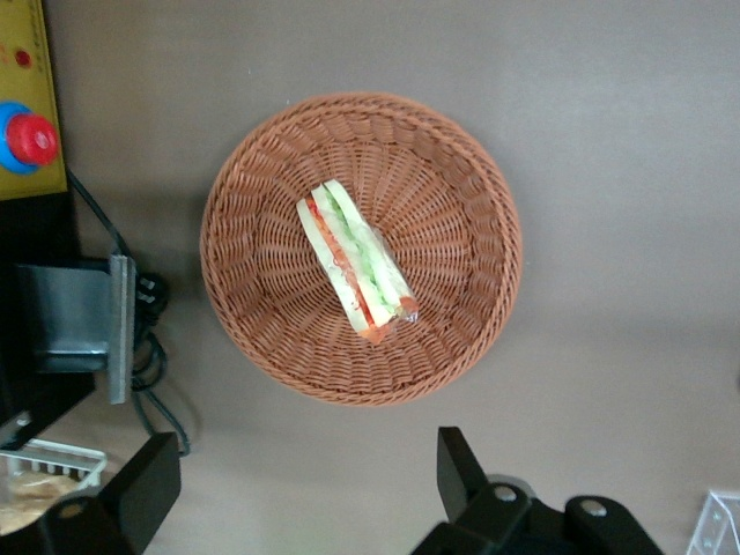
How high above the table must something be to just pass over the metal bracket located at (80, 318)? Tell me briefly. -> It reaches 7.9 centimeters.
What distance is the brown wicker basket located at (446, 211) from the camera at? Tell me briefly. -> 43.3 centimeters.
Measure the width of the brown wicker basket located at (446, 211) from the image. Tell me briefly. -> That'd be about 29.0 centimeters.
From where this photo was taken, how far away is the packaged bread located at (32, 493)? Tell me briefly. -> Around 53.5 centimeters.
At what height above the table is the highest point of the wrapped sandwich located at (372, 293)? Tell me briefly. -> Its top is 12.5 centimeters up.
